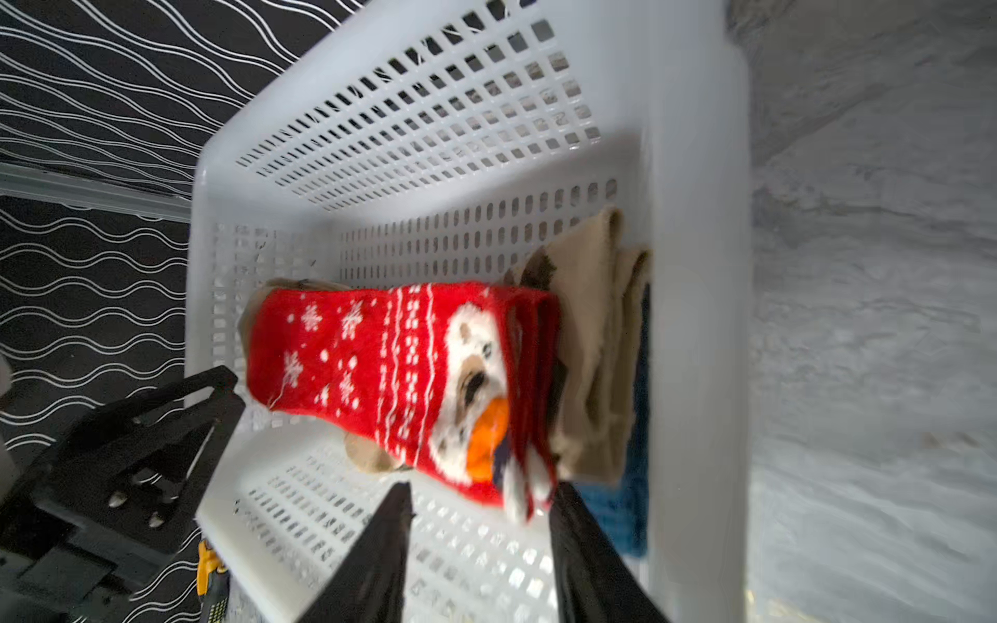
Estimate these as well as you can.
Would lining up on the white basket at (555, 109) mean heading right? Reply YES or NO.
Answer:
YES
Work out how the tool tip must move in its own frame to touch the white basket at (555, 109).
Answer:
right by 1.2 in, up by 3.6 in, forward by 4.9 in
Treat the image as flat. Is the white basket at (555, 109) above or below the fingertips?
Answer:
above
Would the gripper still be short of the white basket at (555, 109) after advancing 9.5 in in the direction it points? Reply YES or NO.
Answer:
NO
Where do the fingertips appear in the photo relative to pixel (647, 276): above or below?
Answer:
below
